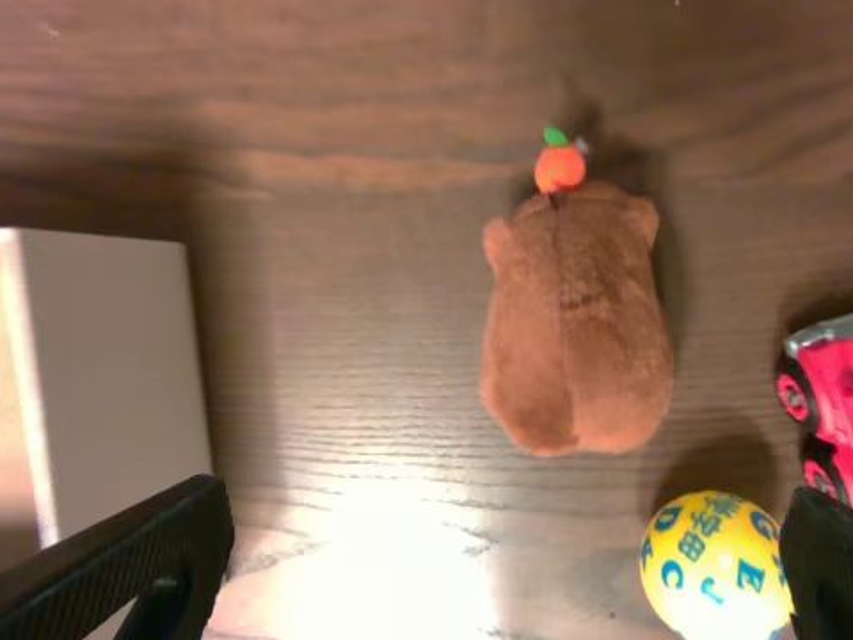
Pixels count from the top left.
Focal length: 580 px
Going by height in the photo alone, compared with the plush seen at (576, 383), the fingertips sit lower.
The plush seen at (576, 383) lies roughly 5 in from the fingertips.
